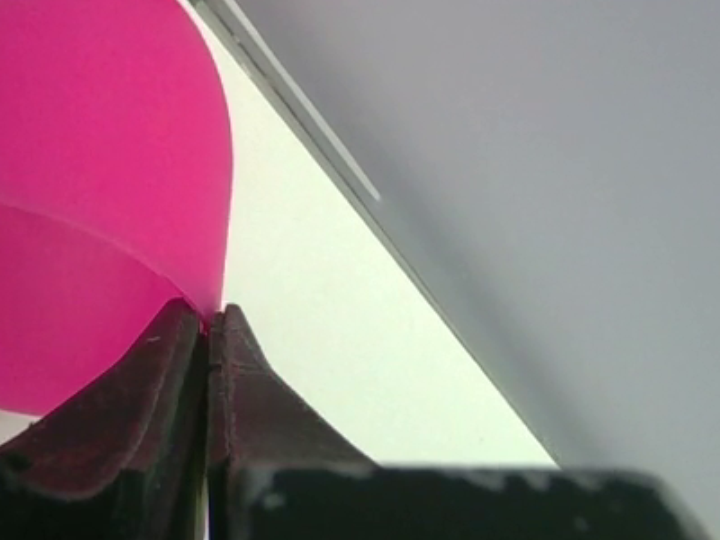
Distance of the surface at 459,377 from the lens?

403 mm

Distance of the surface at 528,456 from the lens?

441 mm

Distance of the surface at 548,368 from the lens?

447 mm

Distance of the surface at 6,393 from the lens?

165 mm

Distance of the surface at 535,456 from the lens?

446 mm

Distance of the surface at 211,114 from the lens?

154 mm

